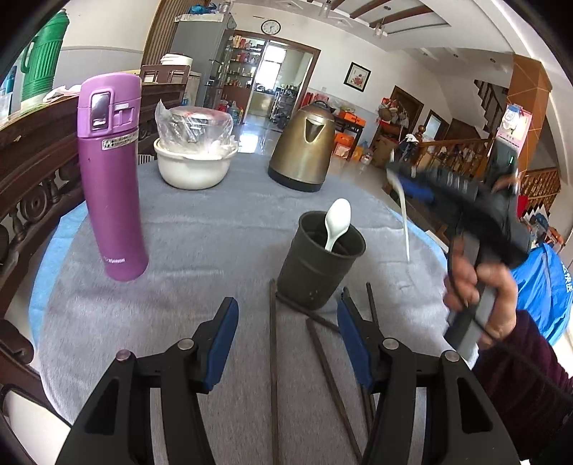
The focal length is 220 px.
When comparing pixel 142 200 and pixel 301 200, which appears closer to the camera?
pixel 142 200

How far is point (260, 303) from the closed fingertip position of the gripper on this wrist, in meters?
0.14

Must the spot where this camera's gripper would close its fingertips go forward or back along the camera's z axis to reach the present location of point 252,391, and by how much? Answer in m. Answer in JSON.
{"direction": "forward", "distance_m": 0.045}

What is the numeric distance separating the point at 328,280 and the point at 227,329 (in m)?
0.16

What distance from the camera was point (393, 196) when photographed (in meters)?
2.93

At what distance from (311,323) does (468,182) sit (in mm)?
233

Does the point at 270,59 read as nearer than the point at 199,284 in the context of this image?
No

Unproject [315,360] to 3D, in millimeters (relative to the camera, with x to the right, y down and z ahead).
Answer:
(33, 127, 220)

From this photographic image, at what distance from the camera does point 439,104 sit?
3.64 m

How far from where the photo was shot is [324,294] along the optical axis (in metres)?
0.26

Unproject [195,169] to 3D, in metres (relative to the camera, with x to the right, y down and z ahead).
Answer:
(-0.168, -0.143, 0.368)

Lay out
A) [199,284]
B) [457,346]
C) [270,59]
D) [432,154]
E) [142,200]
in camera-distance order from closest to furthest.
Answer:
1. [457,346]
2. [199,284]
3. [142,200]
4. [432,154]
5. [270,59]

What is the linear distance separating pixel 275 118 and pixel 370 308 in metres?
4.94

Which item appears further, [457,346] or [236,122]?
[236,122]

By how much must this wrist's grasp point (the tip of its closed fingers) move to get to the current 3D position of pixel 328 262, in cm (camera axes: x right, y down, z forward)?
(4.3, -1.7, 8.7)

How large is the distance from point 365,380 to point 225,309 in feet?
0.23

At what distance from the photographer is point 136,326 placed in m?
0.18

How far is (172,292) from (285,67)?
16.344ft

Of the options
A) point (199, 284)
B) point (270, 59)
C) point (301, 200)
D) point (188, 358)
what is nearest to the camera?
point (188, 358)

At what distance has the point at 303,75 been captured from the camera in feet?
11.66

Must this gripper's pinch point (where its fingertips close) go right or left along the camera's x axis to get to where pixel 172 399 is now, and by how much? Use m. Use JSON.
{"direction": "left", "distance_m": 0.033}

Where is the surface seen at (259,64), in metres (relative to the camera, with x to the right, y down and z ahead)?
(-0.528, -3.573, 3.240)

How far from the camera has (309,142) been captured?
18.76 inches

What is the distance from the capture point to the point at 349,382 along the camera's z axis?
206 mm

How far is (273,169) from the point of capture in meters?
0.55

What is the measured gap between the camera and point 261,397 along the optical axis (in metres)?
0.17

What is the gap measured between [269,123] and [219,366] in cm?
493.9
